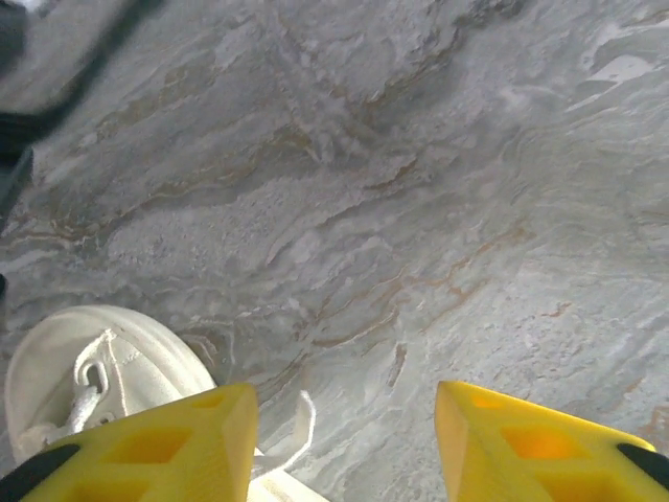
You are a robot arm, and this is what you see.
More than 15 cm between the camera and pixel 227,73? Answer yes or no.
yes
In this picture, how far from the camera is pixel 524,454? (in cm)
7.3 cm
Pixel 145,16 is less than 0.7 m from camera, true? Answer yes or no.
yes
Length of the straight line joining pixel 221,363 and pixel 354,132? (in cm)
17.7 cm
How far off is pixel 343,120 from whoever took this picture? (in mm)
294 mm
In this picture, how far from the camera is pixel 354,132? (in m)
0.289 m
